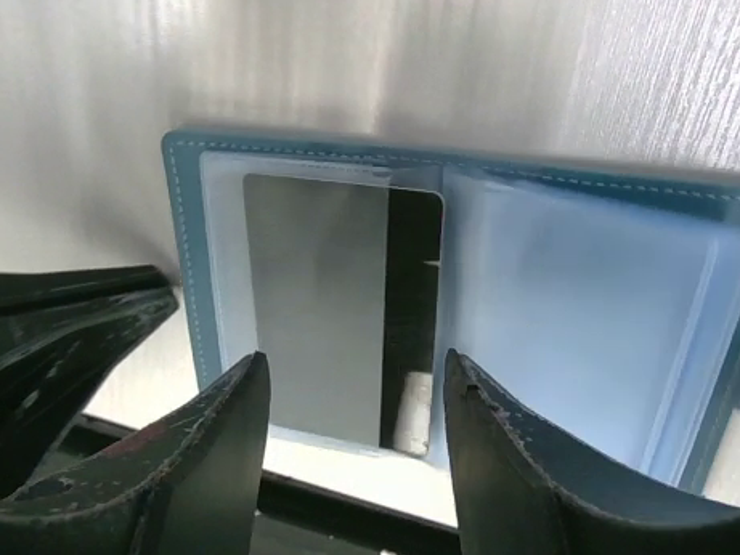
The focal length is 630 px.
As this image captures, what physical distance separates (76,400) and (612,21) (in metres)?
0.17

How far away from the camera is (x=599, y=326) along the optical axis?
16.7cm

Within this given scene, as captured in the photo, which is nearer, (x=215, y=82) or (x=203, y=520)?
(x=203, y=520)

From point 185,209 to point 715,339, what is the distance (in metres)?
0.15

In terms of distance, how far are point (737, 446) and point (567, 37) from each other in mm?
124

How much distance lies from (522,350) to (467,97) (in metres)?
0.07

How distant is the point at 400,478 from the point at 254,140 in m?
0.12

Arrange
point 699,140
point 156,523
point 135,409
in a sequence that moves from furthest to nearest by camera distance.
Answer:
1. point 135,409
2. point 699,140
3. point 156,523

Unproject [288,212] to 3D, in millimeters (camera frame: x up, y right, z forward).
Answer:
(18, -22, 172)

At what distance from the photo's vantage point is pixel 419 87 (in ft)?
0.51

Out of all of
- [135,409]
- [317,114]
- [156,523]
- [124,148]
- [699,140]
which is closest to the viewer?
[156,523]

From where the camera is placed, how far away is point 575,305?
0.17 meters

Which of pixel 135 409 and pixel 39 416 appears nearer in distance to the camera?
pixel 39 416

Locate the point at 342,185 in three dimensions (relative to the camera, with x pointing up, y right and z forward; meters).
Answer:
(0.024, -0.007, 0.164)

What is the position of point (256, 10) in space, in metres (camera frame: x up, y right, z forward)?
(0.067, -0.028, 0.156)

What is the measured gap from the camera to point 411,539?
0.758 ft

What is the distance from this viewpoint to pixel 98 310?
0.17 metres

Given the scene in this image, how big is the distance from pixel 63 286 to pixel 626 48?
15.3 centimetres

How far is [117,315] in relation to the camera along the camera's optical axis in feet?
0.58

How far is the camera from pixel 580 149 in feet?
0.49

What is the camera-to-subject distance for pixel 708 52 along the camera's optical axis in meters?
0.13

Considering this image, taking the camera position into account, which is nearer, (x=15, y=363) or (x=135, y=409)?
(x=15, y=363)

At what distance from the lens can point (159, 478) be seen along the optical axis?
0.08m
